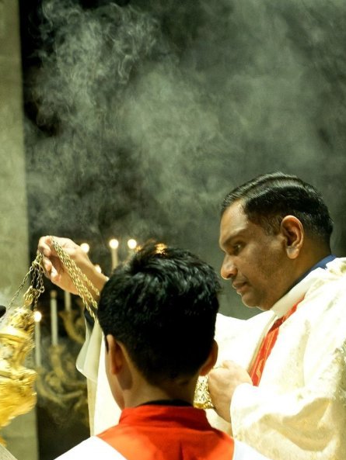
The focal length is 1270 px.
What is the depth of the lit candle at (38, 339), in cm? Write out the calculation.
Edges: (37, 310), (37, 367)
Actual size: about 34.4 cm
Size in pixels = 367 - 310 = 57 px
Depth = focal length * actual size / size in pixels = 1270 * 34.4 / 57 = 766.5 cm
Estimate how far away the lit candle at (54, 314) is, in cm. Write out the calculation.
Edges: (53, 289), (54, 345)
Actual size: about 33.1 cm
Size in pixels = sqrt((54 - 53)^2 + (345 - 289)^2) = 56 px
Depth = focal length * actual size / size in pixels = 1270 * 33.1 / 56 = 750.7 cm
